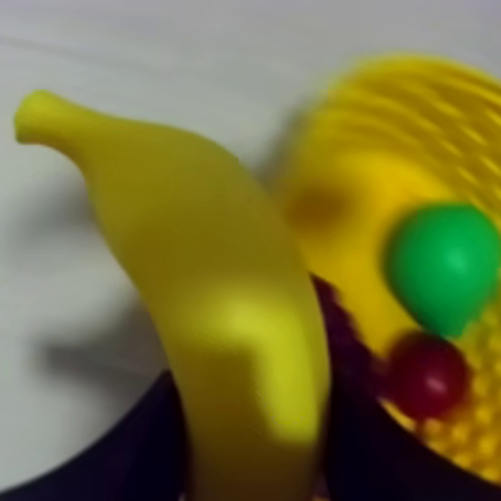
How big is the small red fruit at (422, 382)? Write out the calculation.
Real size ~ 4.4 cm
Edge pixels: (399, 410), (453, 346)
Size in pixels = sqrt((453 - 399)**2 + (410 - 346)**2) = 84 px
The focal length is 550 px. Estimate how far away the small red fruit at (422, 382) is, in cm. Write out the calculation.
Depth = focal length * real size / size in pixels = 550 * 4.4 / 84 = 28.8 cm
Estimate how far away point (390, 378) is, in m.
0.280
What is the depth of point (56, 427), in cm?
26.5
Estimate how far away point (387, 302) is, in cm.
30.5
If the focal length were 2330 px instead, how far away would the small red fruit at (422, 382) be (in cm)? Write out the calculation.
Depth = focal length * real size / size in pixels = 2330 * 4.4 / 84 = 122.0 cm
